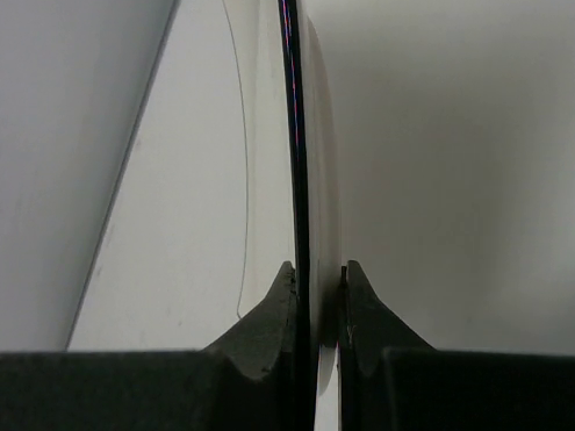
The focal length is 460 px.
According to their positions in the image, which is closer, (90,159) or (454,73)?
(454,73)

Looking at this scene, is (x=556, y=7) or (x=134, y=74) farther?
(x=134, y=74)

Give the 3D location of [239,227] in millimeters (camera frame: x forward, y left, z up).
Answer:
(399, 40, -10)

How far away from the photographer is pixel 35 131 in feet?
1.856

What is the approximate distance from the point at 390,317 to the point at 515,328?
0.159 m

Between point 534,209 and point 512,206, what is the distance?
1.1 centimetres

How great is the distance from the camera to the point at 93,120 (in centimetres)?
58.8

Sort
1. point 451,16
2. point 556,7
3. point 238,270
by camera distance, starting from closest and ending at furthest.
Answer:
point 556,7
point 451,16
point 238,270

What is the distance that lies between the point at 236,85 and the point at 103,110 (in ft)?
0.898

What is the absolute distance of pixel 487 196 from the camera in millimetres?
227

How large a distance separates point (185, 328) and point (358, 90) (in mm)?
321

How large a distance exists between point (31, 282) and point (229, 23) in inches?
23.16

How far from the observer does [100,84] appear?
1.823ft

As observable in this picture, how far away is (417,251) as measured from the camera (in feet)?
0.860

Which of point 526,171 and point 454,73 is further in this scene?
point 454,73

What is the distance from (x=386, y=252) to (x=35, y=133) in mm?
480

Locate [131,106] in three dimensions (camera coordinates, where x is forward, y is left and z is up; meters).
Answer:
(0.592, 0.197, 0.139)

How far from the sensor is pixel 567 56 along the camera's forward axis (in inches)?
7.60

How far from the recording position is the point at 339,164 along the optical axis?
30.3 centimetres

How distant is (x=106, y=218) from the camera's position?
0.670 meters

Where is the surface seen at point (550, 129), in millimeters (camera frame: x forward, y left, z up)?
(201, -122, 40)

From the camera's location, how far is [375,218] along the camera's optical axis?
28.4cm

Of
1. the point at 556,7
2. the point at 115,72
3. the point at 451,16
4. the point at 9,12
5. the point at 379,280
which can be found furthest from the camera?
the point at 115,72
